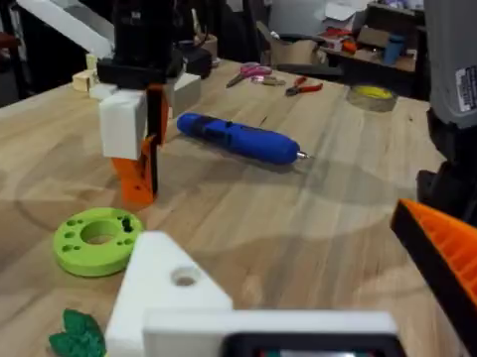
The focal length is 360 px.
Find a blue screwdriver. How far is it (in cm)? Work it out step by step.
Location: (255, 143)
Edges: (177, 124), (309, 156)
Apparent size = sqrt((309 - 177)^2 + (156 - 124)^2) = 136 px
Real size: about 21.9 cm
Depth = focal length * real size / apparent size = 360 * 21.9 / 136 = 58.0 cm
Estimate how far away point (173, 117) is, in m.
0.664
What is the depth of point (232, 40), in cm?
168.5
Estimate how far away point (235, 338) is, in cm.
10.6
